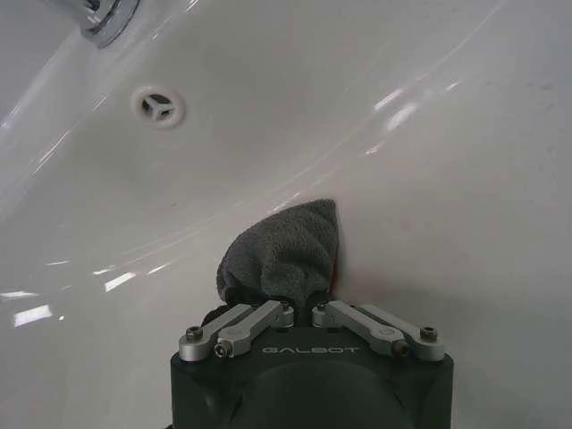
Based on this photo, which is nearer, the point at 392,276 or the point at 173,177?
the point at 392,276

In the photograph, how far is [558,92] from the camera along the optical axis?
0.542 ft

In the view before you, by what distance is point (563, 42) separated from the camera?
16.0 centimetres

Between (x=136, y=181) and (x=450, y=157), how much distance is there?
0.200m

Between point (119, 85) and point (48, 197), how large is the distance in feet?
0.365

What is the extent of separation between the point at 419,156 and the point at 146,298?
0.780ft

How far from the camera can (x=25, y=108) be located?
10.50 inches

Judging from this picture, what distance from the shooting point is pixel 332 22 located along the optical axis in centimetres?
16.8

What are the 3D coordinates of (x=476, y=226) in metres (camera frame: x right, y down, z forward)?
(0.098, 0.005, 0.174)

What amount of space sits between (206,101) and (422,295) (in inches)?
6.33

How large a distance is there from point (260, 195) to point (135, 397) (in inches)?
7.88

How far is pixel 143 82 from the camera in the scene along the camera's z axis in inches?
7.55

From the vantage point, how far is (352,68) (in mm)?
188

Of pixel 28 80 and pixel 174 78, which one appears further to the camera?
pixel 28 80

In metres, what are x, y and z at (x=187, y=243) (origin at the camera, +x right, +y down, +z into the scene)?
(-0.074, 0.022, 0.274)

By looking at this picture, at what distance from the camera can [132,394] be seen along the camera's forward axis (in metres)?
0.285

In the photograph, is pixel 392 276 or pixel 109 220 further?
pixel 109 220

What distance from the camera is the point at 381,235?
19.8 centimetres

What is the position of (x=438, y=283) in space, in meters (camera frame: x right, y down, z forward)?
(0.083, 0.036, 0.183)

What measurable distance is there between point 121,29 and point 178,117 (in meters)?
0.058

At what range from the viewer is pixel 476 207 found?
0.572 feet
